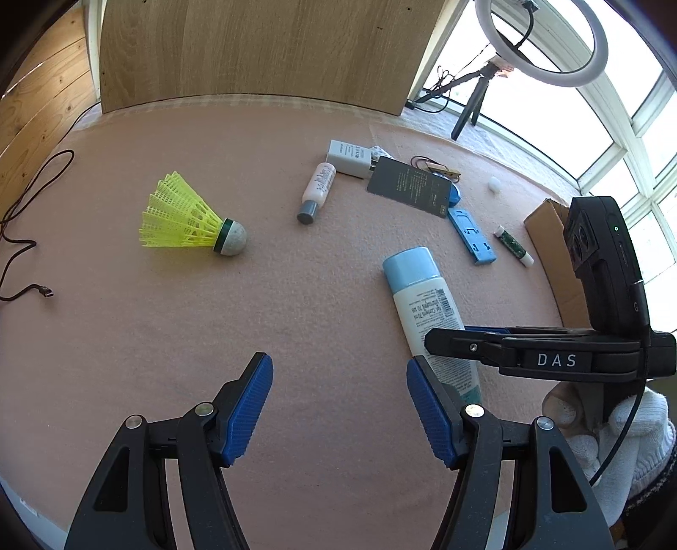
(1) Compare the depth of the point at (309, 296) and the point at (499, 353); which is closer to the camera?
Solution: The point at (499, 353).
(2) By what amount is the point at (499, 250) deeper than the point at (414, 441)?
Solution: 120 millimeters.
(3) What's the depth of the point at (262, 350) in this frame?
Solution: 168 millimeters.
(4) Along the viewing direction, how far away is the point at (143, 316)?
Solution: 151 millimeters.
(5) Roughly how far is the point at (309, 296) from the point at (499, 353) in the actual scene?
Solution: 135 millimeters.
(6) What's the straight distance from the point at (499, 250) over to the point at (396, 115)?
Solution: 294 millimeters.
(7) Report the depth value at the point at (396, 115).
Solution: 380 millimeters.
